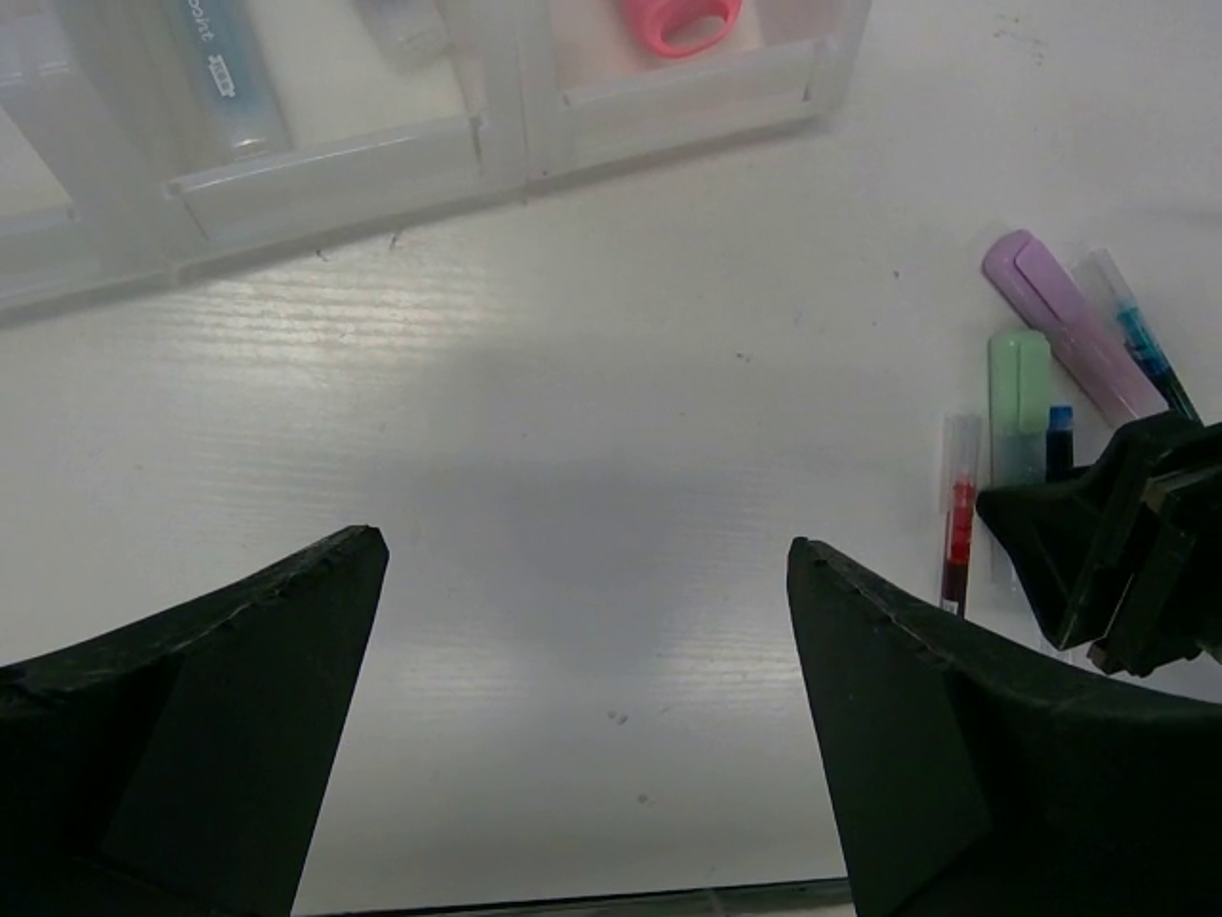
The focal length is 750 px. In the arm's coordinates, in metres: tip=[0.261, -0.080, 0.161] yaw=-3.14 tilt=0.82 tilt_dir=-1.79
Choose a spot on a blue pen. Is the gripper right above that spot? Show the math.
Blue pen: pixel (1096, 272)
Where the gripper would land: (511, 474)
Offset right in the image ≈ 0.263 m
Offset up in the image ≈ 0.089 m
Image right, in the arm's axes = (cos(yaw), sin(yaw)) = (cos(-3.14), sin(-3.14)) = (-1.000, -0.002)
Image up, in the arm's axes = (-sin(yaw), cos(yaw)) = (0.002, -1.000)
Move = offset right × image right + offset up × image up = 0.263 × (-1.000, -0.002) + 0.089 × (0.002, -1.000) = (-0.263, -0.090) m
Target = tip + move = (0.261, -0.080) + (-0.263, -0.090) = (-0.002, -0.170) m
Distance to move = √((-0.263)² + (-0.090)²) = 0.278 m
Lined up (within 0.02 m)? 0.278 ≥ 0.02, so no
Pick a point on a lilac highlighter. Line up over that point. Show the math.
Lilac highlighter: pixel (1024, 272)
Where the gripper would land: (511, 474)
Offset right in the image ≈ 0.213 m
Offset up in the image ≈ 0.085 m
Image right, in the arm's axes = (cos(yaw), sin(yaw)) = (cos(-3.14), sin(-3.14)) = (-1.000, -0.002)
Image up, in the arm's axes = (-sin(yaw), cos(yaw)) = (0.002, -1.000)
Move = offset right × image right + offset up × image up = 0.213 × (-1.000, -0.002) + 0.085 × (0.002, -1.000) = (-0.213, -0.085) m
Target = tip + move = (0.261, -0.080) + (-0.213, -0.085) = (0.048, -0.165) m
Distance to move = √((-0.213)² + (-0.085)²) = 0.229 m
Lined up before moving (within 0.02 m)? 0.229 ≥ 0.02, so no
